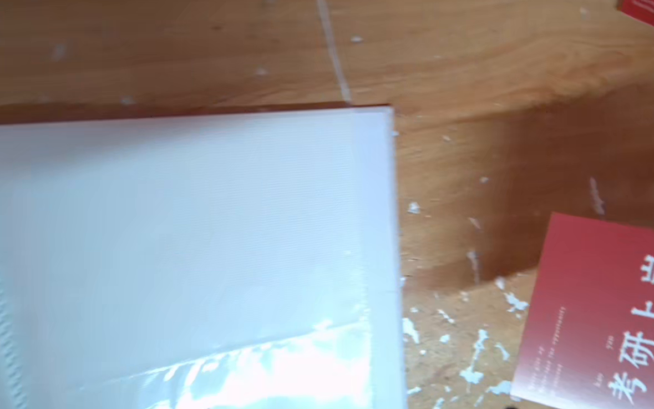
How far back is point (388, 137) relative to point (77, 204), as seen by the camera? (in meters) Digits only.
0.033

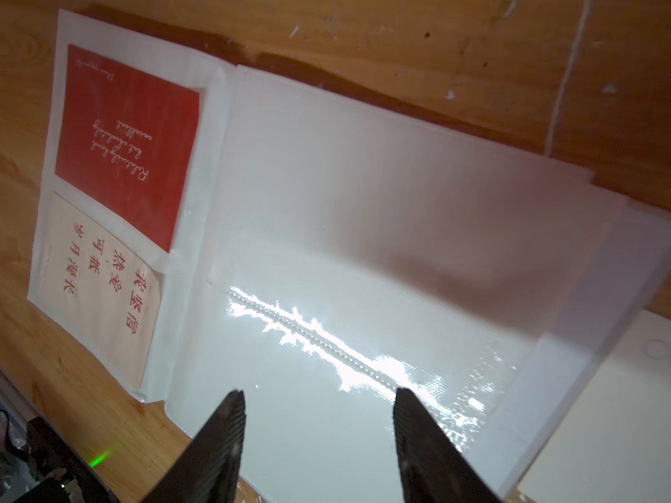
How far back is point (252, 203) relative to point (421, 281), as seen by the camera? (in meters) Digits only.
0.026

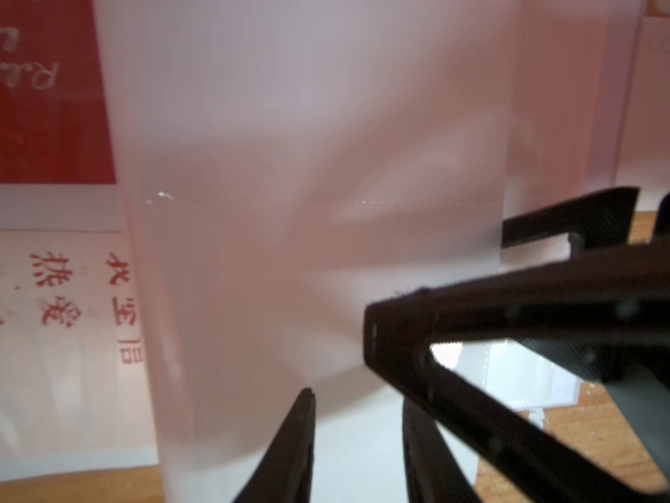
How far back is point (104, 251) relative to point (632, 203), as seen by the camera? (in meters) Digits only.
0.031

